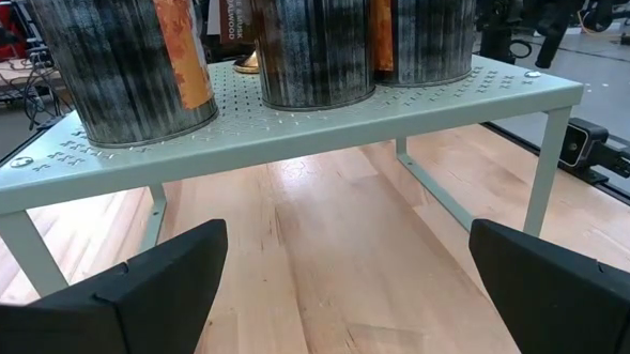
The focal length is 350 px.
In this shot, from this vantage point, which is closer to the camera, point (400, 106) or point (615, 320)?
point (615, 320)

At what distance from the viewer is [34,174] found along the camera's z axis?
169mm

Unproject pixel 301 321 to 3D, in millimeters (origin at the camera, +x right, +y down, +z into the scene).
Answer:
(-10, 107, 256)

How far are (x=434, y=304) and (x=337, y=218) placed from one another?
0.135 m

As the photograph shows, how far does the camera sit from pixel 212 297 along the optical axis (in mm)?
97

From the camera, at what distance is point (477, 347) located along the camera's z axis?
225 millimetres

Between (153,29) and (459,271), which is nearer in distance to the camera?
(153,29)

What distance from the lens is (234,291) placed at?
288 mm

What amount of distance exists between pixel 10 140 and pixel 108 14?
375.6cm

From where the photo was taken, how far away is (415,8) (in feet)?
0.675

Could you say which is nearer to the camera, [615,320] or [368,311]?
[615,320]

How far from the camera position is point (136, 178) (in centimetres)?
17.0

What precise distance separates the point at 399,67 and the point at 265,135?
0.346 ft

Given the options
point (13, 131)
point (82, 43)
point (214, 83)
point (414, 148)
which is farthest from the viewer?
point (13, 131)

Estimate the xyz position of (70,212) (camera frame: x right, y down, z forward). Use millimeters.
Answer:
(-299, 43, 424)

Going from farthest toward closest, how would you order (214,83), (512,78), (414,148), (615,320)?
(414,148), (214,83), (512,78), (615,320)

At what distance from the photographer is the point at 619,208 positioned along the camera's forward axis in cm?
33.2

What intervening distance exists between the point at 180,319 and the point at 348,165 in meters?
0.393

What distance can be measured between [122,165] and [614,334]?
0.609 feet

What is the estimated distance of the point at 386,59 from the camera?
22.9cm

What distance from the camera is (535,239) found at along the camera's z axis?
0.285 feet

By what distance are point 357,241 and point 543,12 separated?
0.660 metres

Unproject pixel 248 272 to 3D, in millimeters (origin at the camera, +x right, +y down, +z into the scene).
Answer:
(-58, 84, 307)
